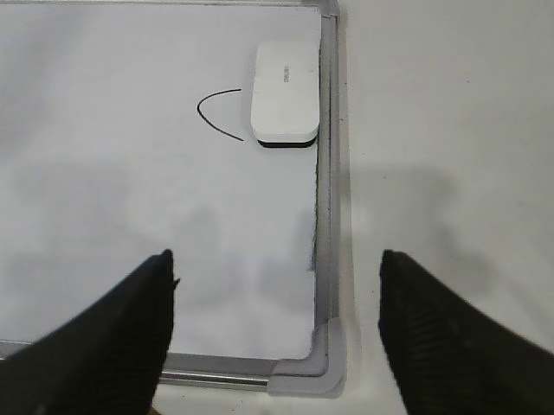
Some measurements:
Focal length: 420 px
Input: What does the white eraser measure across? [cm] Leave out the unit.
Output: 6
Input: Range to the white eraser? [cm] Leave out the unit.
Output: 39
